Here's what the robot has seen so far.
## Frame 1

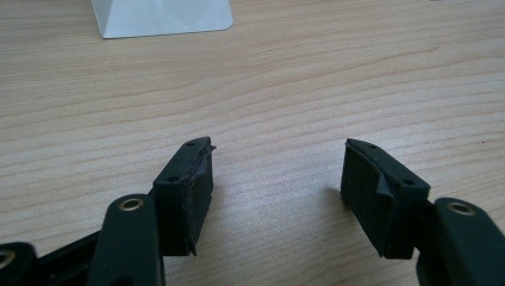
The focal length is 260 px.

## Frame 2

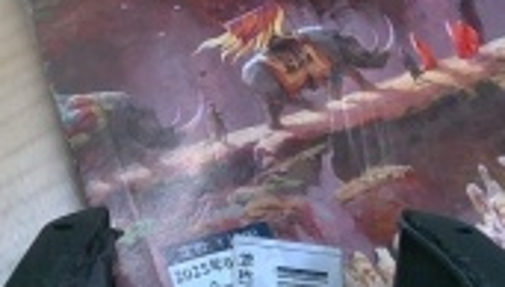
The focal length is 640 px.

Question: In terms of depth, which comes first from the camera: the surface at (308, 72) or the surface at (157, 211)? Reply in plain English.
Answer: For the surface at (308, 72) versus the surface at (157, 211), closer to the camera is the surface at (157, 211).

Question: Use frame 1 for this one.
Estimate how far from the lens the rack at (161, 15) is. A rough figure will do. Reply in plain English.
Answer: The rack at (161, 15) lies at roughly 18 centimetres from the camera.

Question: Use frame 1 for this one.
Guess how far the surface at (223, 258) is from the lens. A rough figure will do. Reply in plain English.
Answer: The camera is separated from the surface at (223, 258) by 9 centimetres.

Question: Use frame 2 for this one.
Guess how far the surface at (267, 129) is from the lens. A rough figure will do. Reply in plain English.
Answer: The estimated depth of the surface at (267, 129) from the camera is 11 centimetres.

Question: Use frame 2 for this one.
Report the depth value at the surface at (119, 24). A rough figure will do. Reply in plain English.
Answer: The estimated depth of the surface at (119, 24) from the camera is 13 centimetres.

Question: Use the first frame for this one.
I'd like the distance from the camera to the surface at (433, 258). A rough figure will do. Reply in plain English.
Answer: The distance from the camera to the surface at (433, 258) is 6 centimetres.

